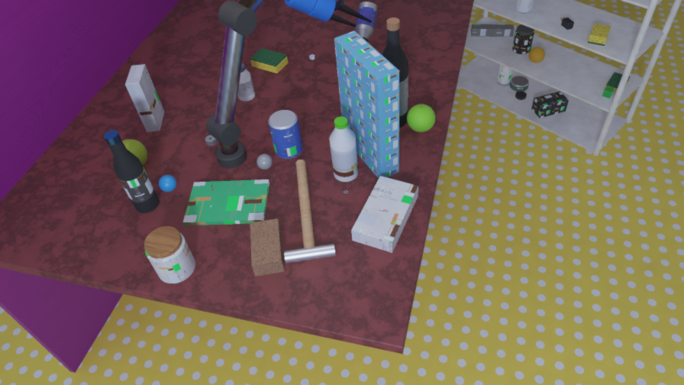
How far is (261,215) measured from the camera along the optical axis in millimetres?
1268

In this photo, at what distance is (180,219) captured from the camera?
1.29 metres

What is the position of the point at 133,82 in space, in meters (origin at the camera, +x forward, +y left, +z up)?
(1.401, 0.546, 0.288)

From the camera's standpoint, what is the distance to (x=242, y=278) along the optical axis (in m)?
1.17

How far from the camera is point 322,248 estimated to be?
1.17 metres

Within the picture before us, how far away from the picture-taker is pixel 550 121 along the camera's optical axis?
2385 millimetres

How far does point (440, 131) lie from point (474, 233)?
0.70 m

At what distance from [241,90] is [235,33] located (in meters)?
0.36

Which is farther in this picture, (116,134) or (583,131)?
(583,131)

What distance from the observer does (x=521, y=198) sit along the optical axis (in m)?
2.11

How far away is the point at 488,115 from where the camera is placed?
8.047ft

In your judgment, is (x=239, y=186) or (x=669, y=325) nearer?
(x=239, y=186)

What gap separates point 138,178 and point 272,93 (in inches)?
20.40

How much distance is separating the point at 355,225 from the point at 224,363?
0.84 m

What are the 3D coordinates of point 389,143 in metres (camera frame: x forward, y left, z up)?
(1.253, -0.112, 0.113)

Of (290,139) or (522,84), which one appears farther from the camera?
(522,84)

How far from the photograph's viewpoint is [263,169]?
1371 millimetres
